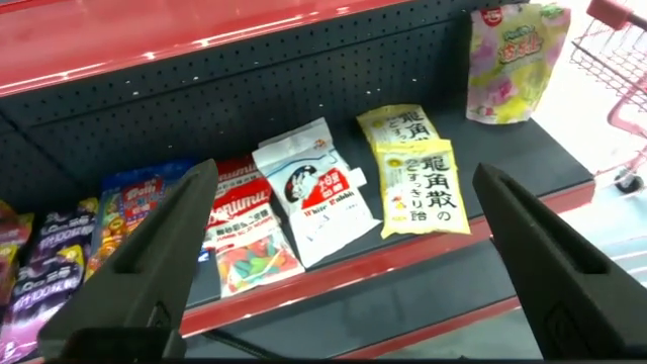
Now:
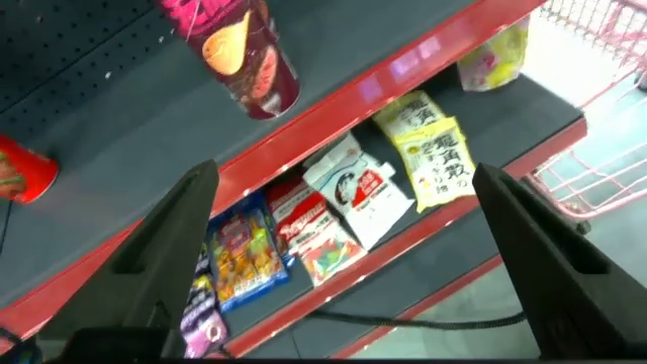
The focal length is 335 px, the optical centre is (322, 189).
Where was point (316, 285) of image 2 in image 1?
[225, 296]
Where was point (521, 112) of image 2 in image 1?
[524, 158]
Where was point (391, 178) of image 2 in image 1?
[360, 189]
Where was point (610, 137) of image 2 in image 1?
[584, 225]
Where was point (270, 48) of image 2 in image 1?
out of view
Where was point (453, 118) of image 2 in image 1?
[448, 142]
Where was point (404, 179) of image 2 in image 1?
[375, 195]
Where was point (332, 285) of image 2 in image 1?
[247, 302]
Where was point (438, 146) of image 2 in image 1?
[425, 166]
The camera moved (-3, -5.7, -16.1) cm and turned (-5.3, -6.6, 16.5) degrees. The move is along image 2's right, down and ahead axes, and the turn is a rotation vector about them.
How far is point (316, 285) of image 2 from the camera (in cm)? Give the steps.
In image 1: (225, 296)
Lens distortion: small
Corrected for the turn = (225, 296) rotated by (5.3, 6.6, -16.5) degrees = (295, 278)
Disparity in x = 295 - 316 = -21 px
Pixels from centre = 295 - 322 = -27 px
Depth = (focal length × move right - pixels from centre × move ahead) / disparity = (335 × (-3) - (-27) × (-16.1)) / (-21) = (-1005 - 434.7) / (-21) = -1439.7 / (-21) = 68.6 cm
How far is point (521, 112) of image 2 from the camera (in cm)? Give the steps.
In image 1: (524, 158)
Lens distortion: small
Corrected for the turn = (524, 158) rotated by (5.3, 6.6, -16.5) degrees = (561, 55)
Disparity in y = 55 - 112 = -57 px
Pixels from centre = 55 - 189 = -134 px
Depth = (focal length × move down - pixels from centre × move ahead) / disparity = (335 × (-5.7) - (-134) × (-16.1)) / (-57) = (-1909.5 - 2157.4) / (-57) = -4066.9 / (-57) = 71.3 cm
